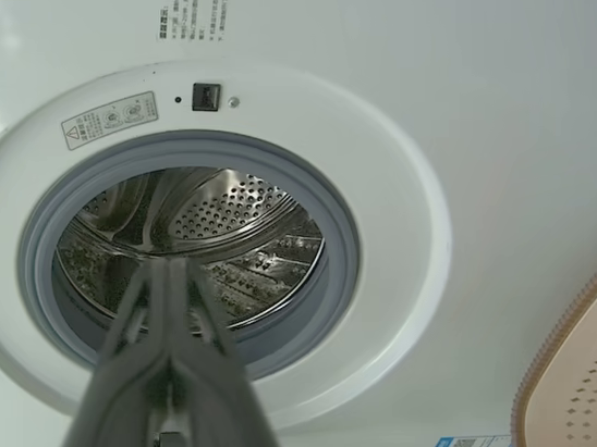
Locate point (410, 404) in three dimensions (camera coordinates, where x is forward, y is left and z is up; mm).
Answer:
(693, -130, -219)

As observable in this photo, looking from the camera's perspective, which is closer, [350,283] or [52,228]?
[52,228]

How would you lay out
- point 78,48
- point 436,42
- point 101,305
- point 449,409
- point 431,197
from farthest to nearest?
point 449,409 > point 101,305 > point 431,197 > point 436,42 > point 78,48

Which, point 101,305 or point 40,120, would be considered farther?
point 101,305

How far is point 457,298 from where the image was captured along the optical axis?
59.9 cm

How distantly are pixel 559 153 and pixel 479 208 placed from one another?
7.4cm

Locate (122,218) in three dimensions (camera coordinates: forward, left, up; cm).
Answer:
(89.3, 30.1, 1.1)

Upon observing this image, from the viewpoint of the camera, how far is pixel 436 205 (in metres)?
0.53

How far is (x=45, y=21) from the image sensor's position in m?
0.35

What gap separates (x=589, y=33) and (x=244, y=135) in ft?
0.86

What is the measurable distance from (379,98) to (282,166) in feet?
0.32

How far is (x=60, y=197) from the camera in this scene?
1.483 ft

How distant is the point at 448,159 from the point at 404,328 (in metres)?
0.21

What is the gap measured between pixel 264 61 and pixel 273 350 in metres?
0.35

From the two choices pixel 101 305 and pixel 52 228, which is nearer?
pixel 52 228

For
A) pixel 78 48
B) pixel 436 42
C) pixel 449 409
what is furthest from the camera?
pixel 449 409

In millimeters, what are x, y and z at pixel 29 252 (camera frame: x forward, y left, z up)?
(475, 255, -27)

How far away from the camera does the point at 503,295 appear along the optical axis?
60.7 centimetres

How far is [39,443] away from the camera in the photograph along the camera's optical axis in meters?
0.62

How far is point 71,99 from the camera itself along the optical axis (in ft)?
1.33

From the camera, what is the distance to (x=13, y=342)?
537 millimetres

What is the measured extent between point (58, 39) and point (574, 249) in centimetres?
50.8

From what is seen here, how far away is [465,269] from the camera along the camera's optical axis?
57.6 cm
